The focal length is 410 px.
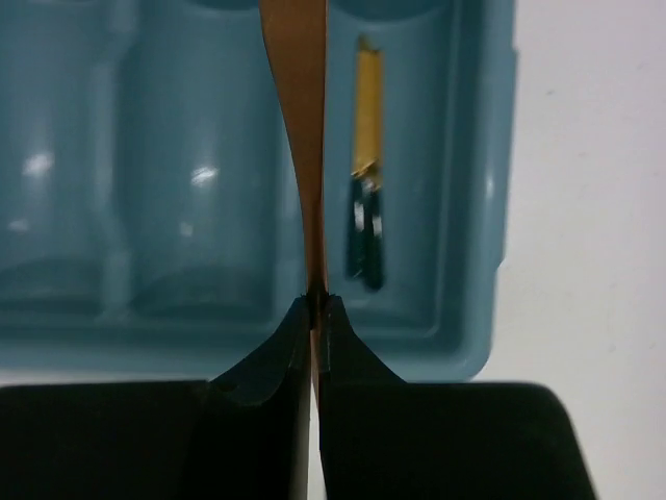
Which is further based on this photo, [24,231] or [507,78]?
[24,231]

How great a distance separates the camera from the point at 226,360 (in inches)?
10.14

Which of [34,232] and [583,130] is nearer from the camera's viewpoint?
[34,232]

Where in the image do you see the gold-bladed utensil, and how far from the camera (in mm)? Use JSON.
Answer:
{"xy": [364, 116], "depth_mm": 331}

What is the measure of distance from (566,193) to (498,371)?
16.6cm

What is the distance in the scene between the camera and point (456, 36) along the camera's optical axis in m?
0.283

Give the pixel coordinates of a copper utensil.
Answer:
(293, 125)

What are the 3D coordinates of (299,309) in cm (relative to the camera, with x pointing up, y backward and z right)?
(-1.7, -12.7, -1.1)

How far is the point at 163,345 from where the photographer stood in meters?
0.269

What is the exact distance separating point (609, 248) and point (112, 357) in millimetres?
399

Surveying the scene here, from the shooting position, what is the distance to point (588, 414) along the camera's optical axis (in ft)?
1.205

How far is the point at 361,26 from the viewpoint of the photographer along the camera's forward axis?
1.067 ft

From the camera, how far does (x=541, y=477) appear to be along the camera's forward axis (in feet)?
0.094

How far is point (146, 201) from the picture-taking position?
304mm

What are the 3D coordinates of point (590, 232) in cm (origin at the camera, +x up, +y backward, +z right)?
(1.8, -35.6, 22.3)

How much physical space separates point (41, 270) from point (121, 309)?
0.317ft

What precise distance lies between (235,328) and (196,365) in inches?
1.89

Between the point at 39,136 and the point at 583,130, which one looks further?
the point at 583,130

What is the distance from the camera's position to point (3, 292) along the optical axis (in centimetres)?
31.0
